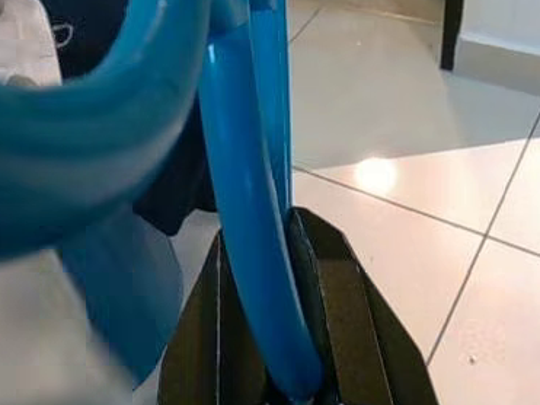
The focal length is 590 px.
farther item, the spot at pixel (454, 140) vs the spot at pixel (45, 44): the spot at pixel (454, 140)
the spot at pixel (16, 42) camera distance: 25.3 cm
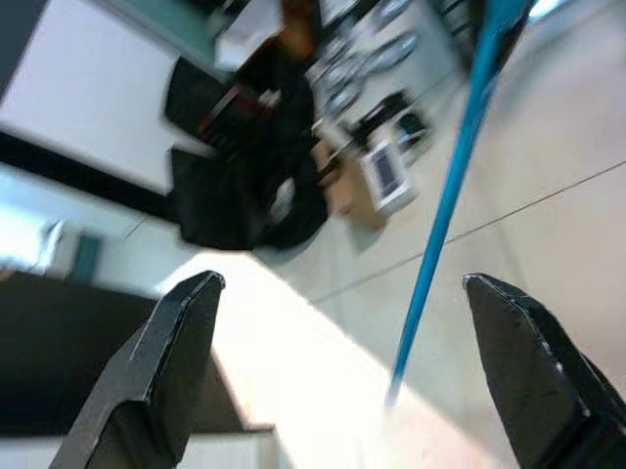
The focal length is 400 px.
farther item, the spot at pixel (514, 356) vs the spot at pixel (609, 409): the spot at pixel (514, 356)
the spot at pixel (208, 312) camera distance: 9.8 cm
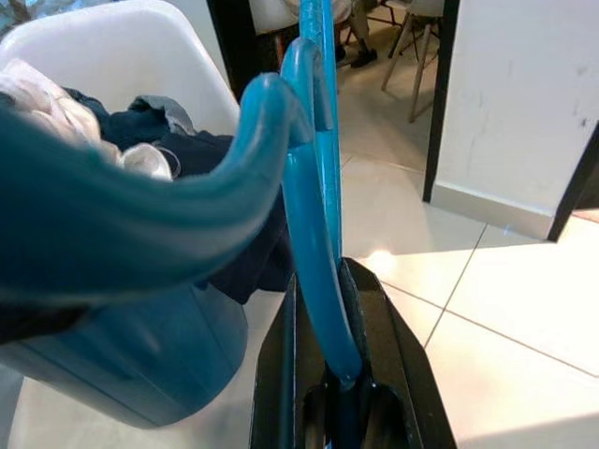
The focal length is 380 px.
farther item, the spot at pixel (497, 187) vs the spot at pixel (52, 49): the spot at pixel (497, 187)
the spot at pixel (555, 341) camera distance: 84.4 cm
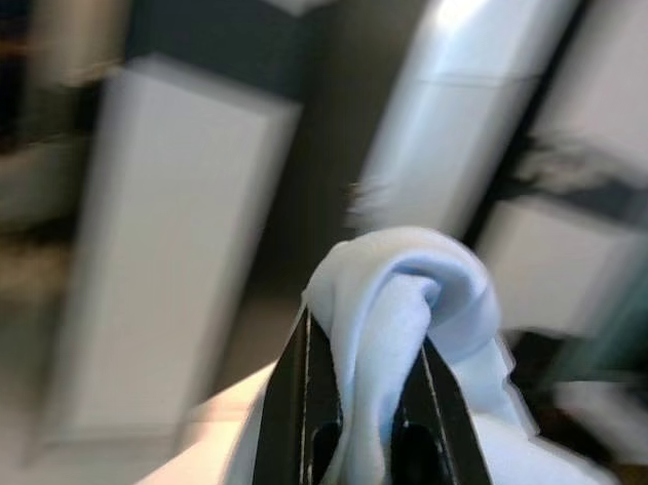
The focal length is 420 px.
farther item, the spot at pixel (428, 345) vs the spot at pixel (93, 352): the spot at pixel (93, 352)
the spot at pixel (394, 431) camera distance: 6.8 cm
